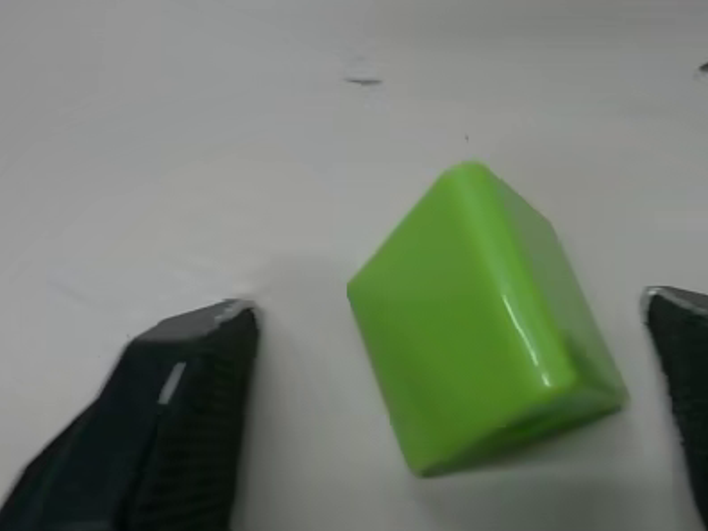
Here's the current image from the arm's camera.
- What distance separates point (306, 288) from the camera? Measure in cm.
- 10.5 cm
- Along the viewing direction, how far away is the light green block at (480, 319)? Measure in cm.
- 7.7 cm
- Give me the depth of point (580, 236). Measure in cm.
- 10.4 cm
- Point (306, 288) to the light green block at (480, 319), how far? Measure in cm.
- 3.5 cm
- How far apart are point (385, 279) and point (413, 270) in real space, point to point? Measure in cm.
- 0.5 cm
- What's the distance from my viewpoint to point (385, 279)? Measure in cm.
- 9.0 cm
